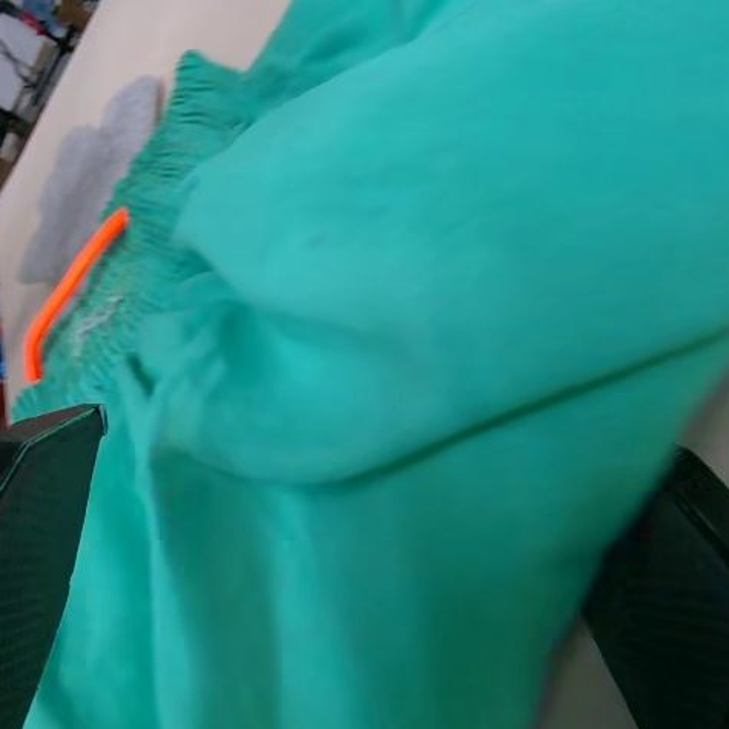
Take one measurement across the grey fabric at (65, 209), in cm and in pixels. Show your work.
Actual size ≈ 13.5 cm
Opposite edges: (24, 281), (142, 77)
Apparent size = √((142 − 24)² + (281 − 77)²) = 236 px
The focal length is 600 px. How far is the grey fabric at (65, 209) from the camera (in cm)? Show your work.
Distance = focal length × actual size / apparent size = 600 × 13.5 / 236 = 34.3 cm
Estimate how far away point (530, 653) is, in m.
0.08
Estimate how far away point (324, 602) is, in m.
0.09
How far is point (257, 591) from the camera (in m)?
0.10
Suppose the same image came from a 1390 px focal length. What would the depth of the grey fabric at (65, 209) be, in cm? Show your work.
Distance = focal length × actual size / apparent size = 1390 × 13.5 / 236 = 79.5 cm
